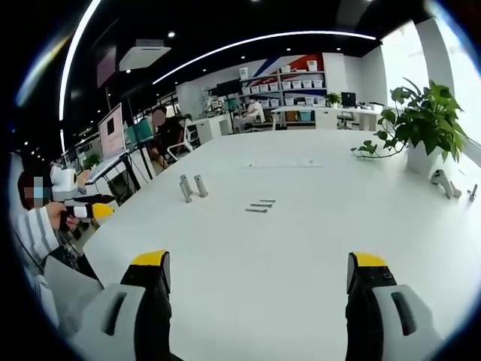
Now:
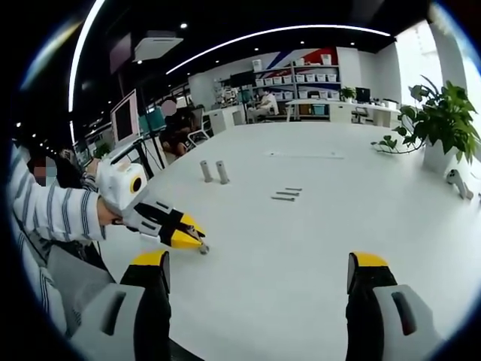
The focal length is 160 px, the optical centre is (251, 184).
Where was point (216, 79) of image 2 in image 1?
[203, 88]
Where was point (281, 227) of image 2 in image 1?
[252, 239]
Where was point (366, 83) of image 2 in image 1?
[352, 87]
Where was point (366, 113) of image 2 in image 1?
[352, 118]
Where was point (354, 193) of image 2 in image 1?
[328, 202]
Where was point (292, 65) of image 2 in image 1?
[279, 73]
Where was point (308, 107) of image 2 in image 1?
[294, 113]
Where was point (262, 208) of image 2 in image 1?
[236, 220]
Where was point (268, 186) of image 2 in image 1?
[244, 197]
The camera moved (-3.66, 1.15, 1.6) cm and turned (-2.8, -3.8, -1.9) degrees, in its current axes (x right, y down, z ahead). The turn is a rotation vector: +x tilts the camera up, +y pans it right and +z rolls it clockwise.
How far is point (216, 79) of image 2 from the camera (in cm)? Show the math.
Same point in image 1: (203, 88)
Lens distortion: too large to triangulate
Depth ≈ 505.3 cm
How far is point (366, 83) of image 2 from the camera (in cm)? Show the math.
Same point in image 1: (352, 87)
Lens distortion: too large to triangulate
Depth ≈ 312.1 cm
